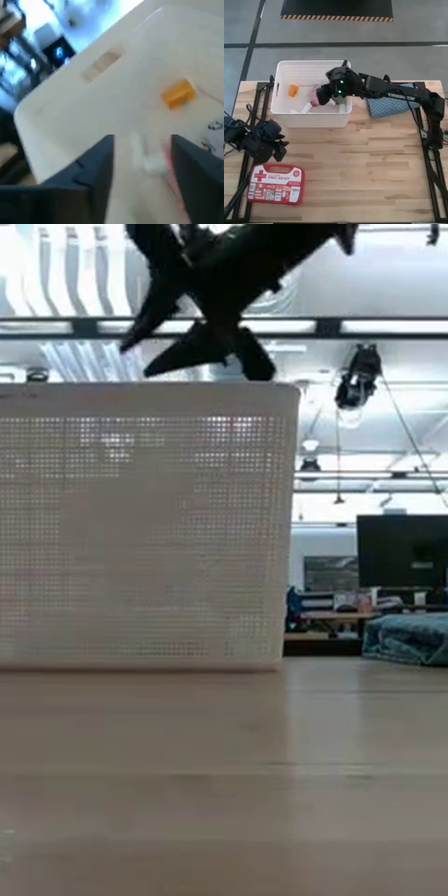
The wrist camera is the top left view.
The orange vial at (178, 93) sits 319 mm from the gripper's fingertips.
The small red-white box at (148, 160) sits 268 mm from the gripper's fingertips.
